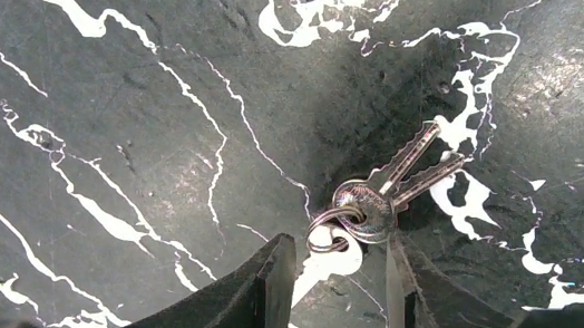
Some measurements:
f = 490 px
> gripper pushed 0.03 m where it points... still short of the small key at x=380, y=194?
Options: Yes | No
No
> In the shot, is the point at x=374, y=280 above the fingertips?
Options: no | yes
no
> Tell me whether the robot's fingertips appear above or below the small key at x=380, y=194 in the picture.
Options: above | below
below
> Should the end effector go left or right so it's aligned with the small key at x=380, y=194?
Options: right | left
right
